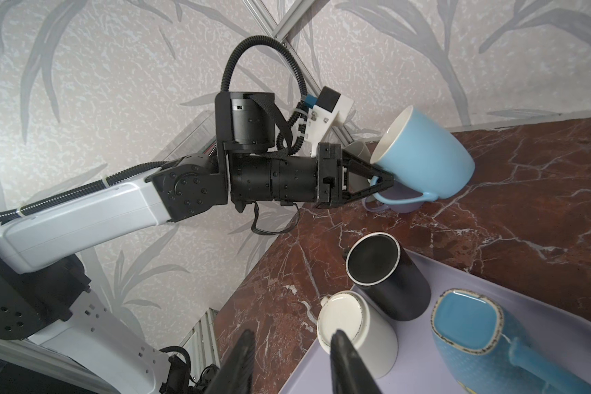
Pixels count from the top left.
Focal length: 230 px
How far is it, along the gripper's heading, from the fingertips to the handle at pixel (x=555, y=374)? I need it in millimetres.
35 millimetres
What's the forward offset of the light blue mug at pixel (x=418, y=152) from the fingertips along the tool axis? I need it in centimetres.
21.0 centimetres
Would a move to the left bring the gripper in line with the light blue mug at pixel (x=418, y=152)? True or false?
False
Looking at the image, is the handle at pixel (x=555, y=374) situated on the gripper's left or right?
Right
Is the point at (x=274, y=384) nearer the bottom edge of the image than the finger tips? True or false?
True
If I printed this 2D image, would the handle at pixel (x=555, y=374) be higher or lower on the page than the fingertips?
Lower
